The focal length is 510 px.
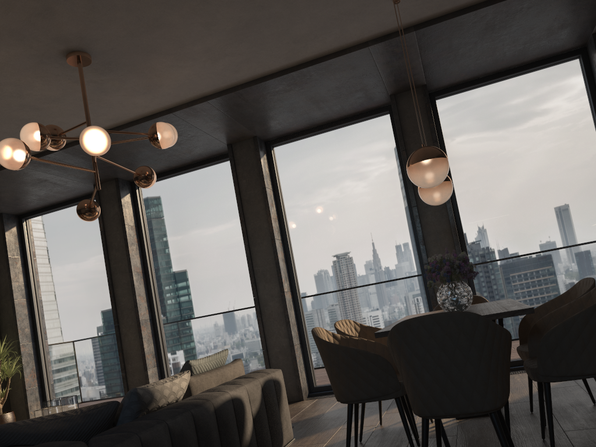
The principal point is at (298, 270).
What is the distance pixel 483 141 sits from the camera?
535 cm

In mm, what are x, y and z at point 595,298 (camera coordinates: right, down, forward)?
(1617, 150, 2791)

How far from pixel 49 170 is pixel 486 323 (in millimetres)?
5261

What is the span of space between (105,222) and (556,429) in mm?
5491

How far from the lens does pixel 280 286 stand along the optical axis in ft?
18.7

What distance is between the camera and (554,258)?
5111 millimetres

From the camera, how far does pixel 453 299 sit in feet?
10.3

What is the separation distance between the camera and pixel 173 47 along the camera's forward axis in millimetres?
3844

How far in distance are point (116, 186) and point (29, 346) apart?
2559 millimetres

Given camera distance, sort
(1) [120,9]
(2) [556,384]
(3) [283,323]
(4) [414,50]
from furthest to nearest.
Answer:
1. (3) [283,323]
2. (4) [414,50]
3. (2) [556,384]
4. (1) [120,9]

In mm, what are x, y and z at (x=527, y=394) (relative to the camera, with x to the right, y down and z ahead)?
(1787, 968, 4001)

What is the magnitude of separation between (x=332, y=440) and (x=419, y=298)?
2295mm

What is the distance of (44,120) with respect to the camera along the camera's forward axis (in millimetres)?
4647

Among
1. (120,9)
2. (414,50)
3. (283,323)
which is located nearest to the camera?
(120,9)

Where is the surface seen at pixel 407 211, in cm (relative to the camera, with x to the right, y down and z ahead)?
(119, -64, 558)

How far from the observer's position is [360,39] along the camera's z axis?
4.23 m

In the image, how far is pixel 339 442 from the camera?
3.60m

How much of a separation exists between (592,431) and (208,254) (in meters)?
4.56

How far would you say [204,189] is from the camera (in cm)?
637

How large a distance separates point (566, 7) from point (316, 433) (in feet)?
13.1

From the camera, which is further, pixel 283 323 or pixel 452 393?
pixel 283 323

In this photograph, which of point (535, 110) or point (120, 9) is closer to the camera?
point (120, 9)

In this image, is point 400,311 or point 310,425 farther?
point 400,311
